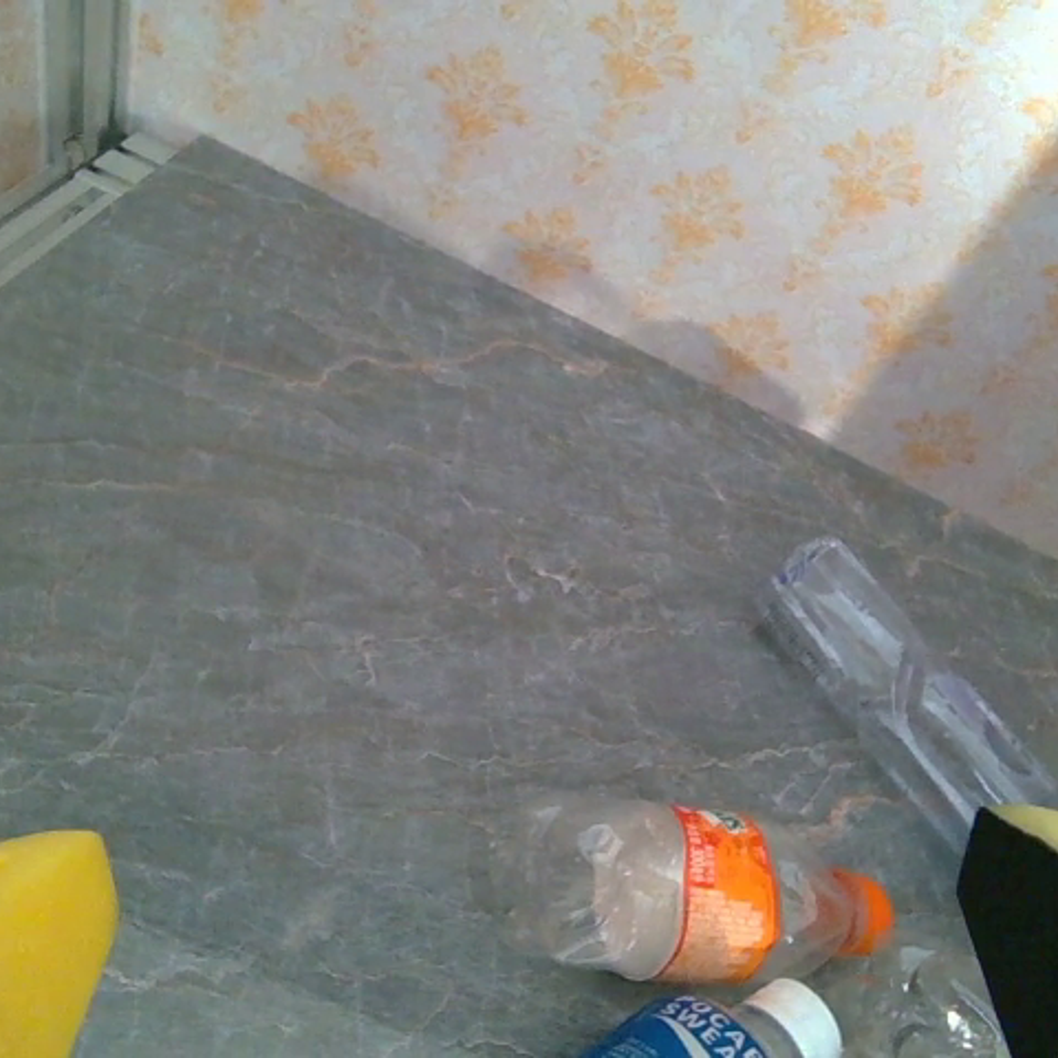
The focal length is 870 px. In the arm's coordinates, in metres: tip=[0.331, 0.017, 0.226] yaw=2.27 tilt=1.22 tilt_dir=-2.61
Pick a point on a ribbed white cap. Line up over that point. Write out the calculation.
Ribbed white cap: pixel (785, 1001)
Going straight down, the gripper lands: below the image
Offset right in the image: about 0.163 m
Offset up in the image: about 0.037 m
Image right, in the arm's axes = (cos(yaw), sin(yaw)) = (cos(2.27), sin(2.27)) = (-0.644, 0.765)
Image up, in the arm's axes = (-sin(yaw), cos(yaw)) = (-0.765, -0.644)
Move = offset right * image right + offset up * image up = 0.163 * (-0.644, 0.765) + 0.037 * (-0.765, -0.644) = (-0.133, 0.101) m
New position = tip + move = (0.331, 0.017) + (-0.133, 0.101) = (0.198, 0.118) m
Distance to move = sqrt((-0.133)^2 + 0.101^2) = 0.167 m
Already lined up (within 0.02 m)? 0.167 >= 0.02, so no
